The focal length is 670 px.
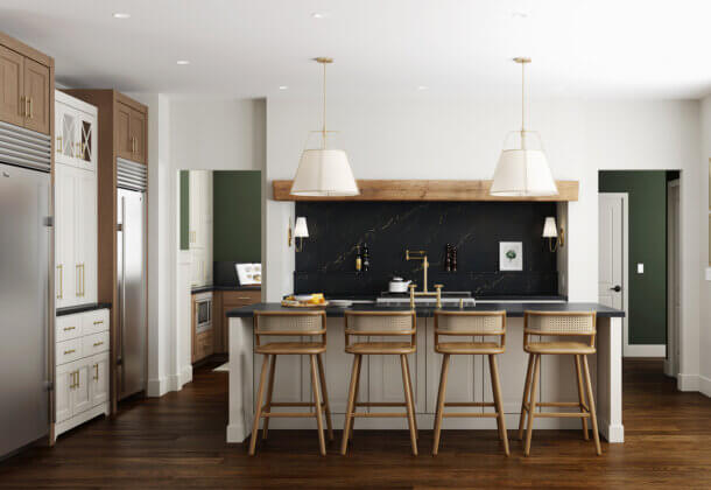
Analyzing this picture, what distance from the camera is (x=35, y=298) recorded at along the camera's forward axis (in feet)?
14.4

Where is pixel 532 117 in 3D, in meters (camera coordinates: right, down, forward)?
(1.70, -1.23, 6.45)

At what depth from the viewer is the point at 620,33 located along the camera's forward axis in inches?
178

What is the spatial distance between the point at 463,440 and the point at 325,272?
273cm

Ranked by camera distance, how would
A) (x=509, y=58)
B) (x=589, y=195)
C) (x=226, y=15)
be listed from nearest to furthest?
(x=226, y=15) < (x=509, y=58) < (x=589, y=195)

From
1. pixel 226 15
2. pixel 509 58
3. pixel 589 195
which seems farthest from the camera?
pixel 589 195

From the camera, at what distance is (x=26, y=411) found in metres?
4.32

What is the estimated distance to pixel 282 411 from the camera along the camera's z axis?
16.0ft

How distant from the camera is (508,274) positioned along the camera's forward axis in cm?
689

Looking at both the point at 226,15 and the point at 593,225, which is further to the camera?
the point at 593,225

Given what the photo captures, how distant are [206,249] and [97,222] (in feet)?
9.66

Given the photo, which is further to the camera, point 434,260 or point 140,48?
point 434,260

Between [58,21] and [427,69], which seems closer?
[58,21]

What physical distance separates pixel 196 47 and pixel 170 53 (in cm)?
28

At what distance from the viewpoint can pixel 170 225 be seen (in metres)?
6.51

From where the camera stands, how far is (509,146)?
6.44 meters

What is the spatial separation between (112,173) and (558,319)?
147 inches

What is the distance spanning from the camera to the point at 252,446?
437 centimetres

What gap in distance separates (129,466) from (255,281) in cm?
445

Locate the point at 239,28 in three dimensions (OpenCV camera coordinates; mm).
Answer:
(-774, -1442, 4461)

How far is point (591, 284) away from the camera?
6426 millimetres

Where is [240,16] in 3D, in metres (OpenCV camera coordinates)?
(-0.73, -1.44, 4.23)

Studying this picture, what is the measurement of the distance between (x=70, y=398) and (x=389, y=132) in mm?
3647
